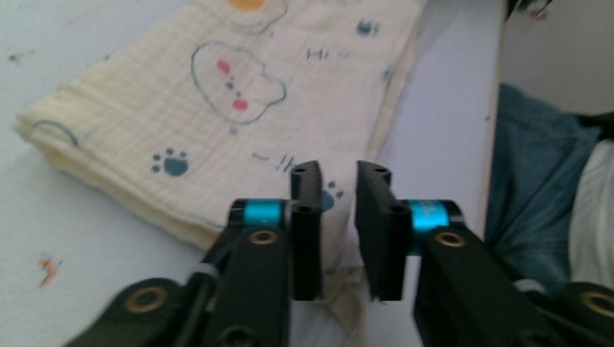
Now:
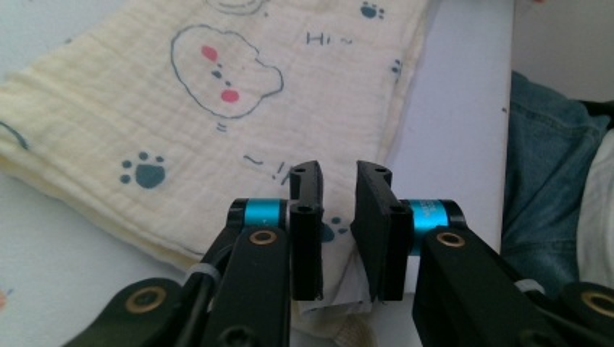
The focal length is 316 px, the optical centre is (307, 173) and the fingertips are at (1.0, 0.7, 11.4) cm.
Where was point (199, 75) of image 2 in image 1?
[215, 85]
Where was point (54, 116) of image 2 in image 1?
[98, 119]
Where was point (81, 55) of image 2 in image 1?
[118, 69]
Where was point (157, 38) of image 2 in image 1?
[179, 53]
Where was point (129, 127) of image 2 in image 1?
[157, 128]
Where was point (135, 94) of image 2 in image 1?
[162, 101]
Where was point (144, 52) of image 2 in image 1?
[168, 65]
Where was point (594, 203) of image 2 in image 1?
[585, 206]
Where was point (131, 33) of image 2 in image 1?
[158, 50]
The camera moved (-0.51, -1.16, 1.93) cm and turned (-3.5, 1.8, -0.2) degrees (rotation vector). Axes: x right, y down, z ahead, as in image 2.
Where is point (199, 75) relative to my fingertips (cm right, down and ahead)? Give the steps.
Same point in image 1: (215, 85)
Lens distortion: small, but the parallax is too slight for a reliable depth
Depth ≈ 14.6 cm
Right of the camera = (x - centre x) · depth / focal length = (199 - 307) · 14.6 / 316 = -5.0 cm
Down from the camera = (y - centre y) · depth / focal length = (75 - 173) · 14.6 / 316 = -4.5 cm
From the fingertips = (right, down, depth) - fingertips = (-5.0, -4.5, 14.6) - (1.0, 0.7, 11.4) = (-6.0, -5.2, 3.2) cm
Between the fingers? no
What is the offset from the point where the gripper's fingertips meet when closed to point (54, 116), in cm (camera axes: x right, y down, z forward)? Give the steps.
Same point in image 1: (98, 119)
Lens distortion: small
With the camera's turn undone = (98, 119) rotated by (3.5, -1.8, 0.2) degrees = (81, 97)
Shift in x = 81 - 54 = 27 px
Pixels from centre = 81 - 307 = -226 px
Depth = (focal length · move right - pixels from centre · move ahead) / shift = (316 · (-0.51) - (-226) · 1.93) / 27 = (-161.16 - (-436.18)) / 27 = 275.02 / 27 = 10.2 cm
Right of the camera = (x - centre x) · depth / focal length = (54 - 307) · 10.2 / 316 = -8.2 cm
Down from the camera = (y - centre y) · depth / focal length = (116 - 173) · 10.2 / 316 = -1.8 cm
From the fingertips = (right, down, depth) - fingertips = (-8.2, -1.8, 10.2) - (1.0, 0.7, 11.4) = (-9.2, -2.5, -1.2) cm
Between the fingers? no
